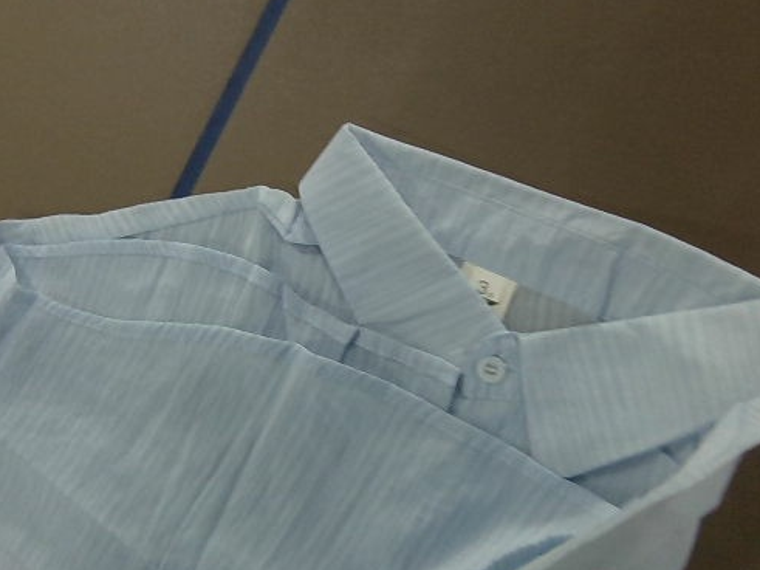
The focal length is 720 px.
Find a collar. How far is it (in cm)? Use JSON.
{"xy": [688, 335], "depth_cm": 28.0}
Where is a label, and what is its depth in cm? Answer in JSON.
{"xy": [496, 288], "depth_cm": 31.1}
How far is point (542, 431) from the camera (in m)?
0.30
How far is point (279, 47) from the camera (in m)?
0.35
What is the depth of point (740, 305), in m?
0.27
